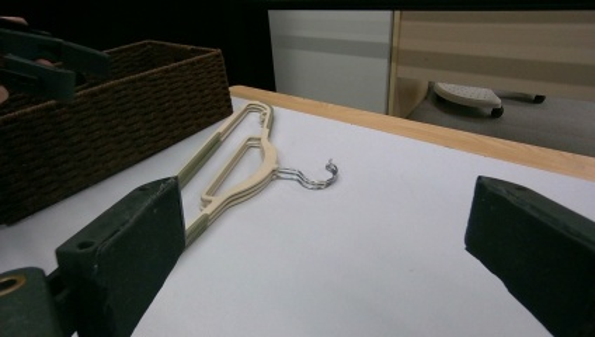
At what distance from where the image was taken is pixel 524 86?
1216 millimetres

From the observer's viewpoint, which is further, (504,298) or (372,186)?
(372,186)

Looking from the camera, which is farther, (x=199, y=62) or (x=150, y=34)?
(x=150, y=34)

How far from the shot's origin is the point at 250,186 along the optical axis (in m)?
0.381

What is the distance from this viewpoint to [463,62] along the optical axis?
130.6cm

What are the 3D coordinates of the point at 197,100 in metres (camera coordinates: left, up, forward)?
(0.170, 0.116, 0.520)

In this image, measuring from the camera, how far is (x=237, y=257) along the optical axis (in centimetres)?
30.2

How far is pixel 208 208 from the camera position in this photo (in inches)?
13.88

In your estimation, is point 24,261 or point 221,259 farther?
point 24,261

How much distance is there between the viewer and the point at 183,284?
0.923ft

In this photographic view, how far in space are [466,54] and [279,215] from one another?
4.300ft

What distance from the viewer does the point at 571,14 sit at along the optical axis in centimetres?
103.4

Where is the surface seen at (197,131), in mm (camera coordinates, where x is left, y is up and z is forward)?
(176, 65, 538)

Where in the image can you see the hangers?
(240, 160)

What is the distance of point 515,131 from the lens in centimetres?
158.0

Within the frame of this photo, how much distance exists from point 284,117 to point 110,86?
27.4 centimetres

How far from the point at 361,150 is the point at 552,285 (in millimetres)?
378

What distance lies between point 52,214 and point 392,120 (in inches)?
20.95
